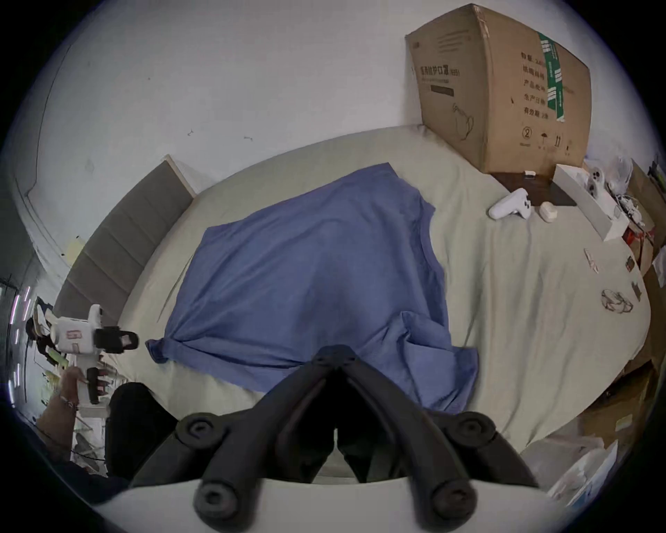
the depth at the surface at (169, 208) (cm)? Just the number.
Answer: 90.9
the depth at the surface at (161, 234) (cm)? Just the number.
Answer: 84.8
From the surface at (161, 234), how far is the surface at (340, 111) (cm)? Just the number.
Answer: 118.4
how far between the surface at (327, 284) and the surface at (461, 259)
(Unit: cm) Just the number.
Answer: 22.5
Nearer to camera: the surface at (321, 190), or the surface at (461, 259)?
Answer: surface at (461, 259)
